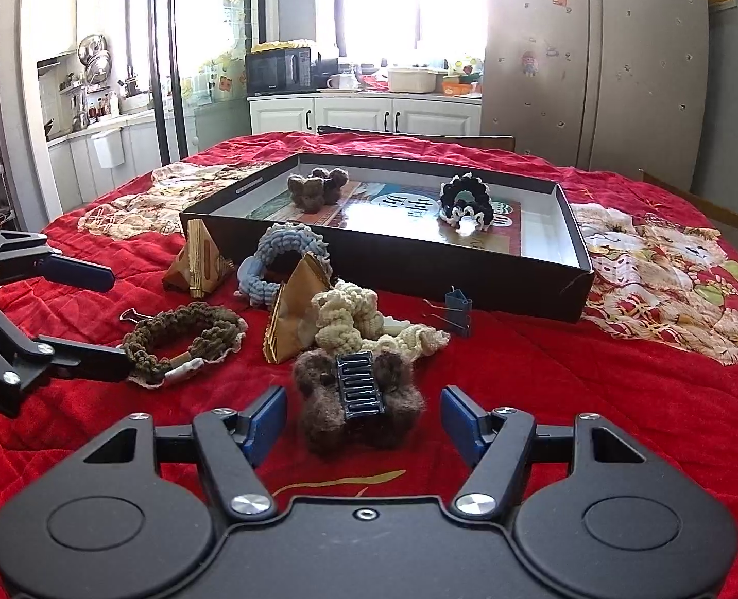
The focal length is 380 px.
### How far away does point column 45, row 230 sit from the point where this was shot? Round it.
I'd estimate 15 in.

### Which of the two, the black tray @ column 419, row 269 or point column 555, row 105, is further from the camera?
Point column 555, row 105 is the more distant one.

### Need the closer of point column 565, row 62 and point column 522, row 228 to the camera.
Pretty sure it's point column 522, row 228.

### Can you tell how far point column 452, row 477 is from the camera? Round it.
Point column 452, row 477 sits about 6 in away.

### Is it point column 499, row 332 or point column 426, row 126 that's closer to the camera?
Point column 499, row 332 sits closer.

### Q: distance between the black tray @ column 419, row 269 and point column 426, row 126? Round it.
It's about 68 in.

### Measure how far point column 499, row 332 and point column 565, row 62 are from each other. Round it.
My estimate is 54 in.

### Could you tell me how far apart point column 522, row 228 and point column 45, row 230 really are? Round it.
Roughly 24 in in a straight line.

